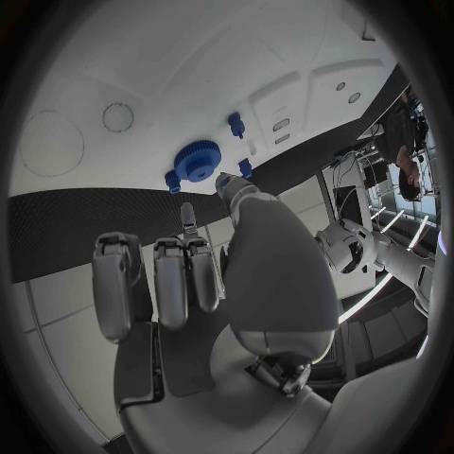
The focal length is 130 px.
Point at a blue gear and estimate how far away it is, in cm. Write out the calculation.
Pixel: (198, 161)
Edges: (180, 178), (215, 143)
Apparent span = √((215 − 180)² + (178 − 143)²) = 49 px
Physical span ≈ 5.7 cm
Depth = focal length × physical span / apparent span = 130 × 5.7 / 49 = 15.1 cm
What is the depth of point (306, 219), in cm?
119.3
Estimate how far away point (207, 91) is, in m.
0.078
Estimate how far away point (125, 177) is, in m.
0.125
